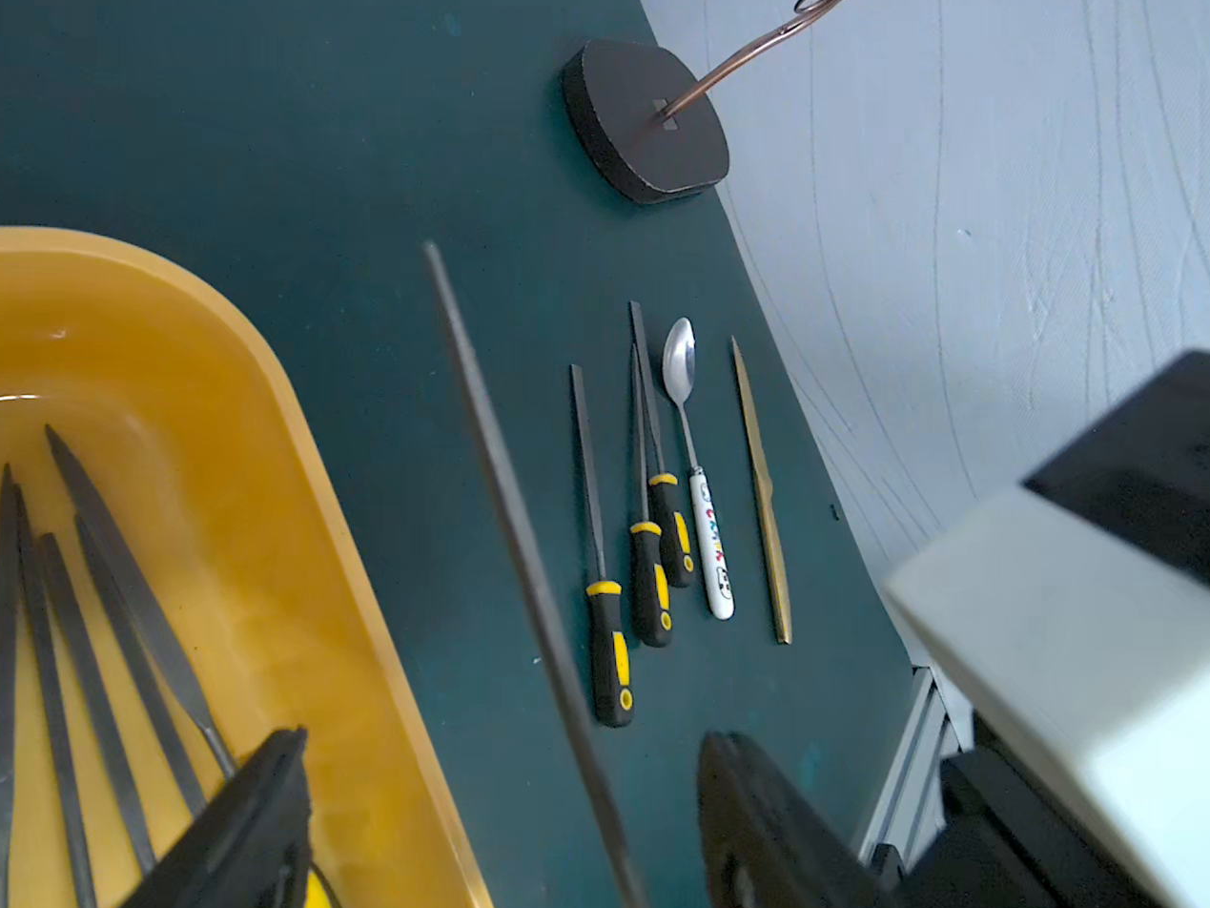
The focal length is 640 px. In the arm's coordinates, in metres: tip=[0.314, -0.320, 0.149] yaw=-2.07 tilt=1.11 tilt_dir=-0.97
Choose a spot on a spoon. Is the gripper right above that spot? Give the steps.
Spoon: at (678, 351)
Going straight down, the gripper lands at: (204, 761)
Offset right in the picture ≈ 0.249 m
Offset up in the picture ≈ 0.220 m
Picture right, in the arm's axes = (cos(yaw), sin(yaw)) = (cos(-2.07), sin(-2.07)) = (-0.479, -0.878)
Picture up, in the arm's axes = (-sin(yaw), cos(yaw)) = (0.878, -0.479)
Move = offset right · picture right + offset up · picture up = 0.249 · (-0.479, -0.878) + 0.220 · (0.878, -0.479) = (0.074, -0.324) m
New position = tip + move = (0.314, -0.320) + (0.074, -0.324) = (0.388, -0.644) m
Distance to move = √(0.074² + (-0.324)²) = 0.332 m
Lined up (within 0.02 m)? 0.332 ≥ 0.02, so no
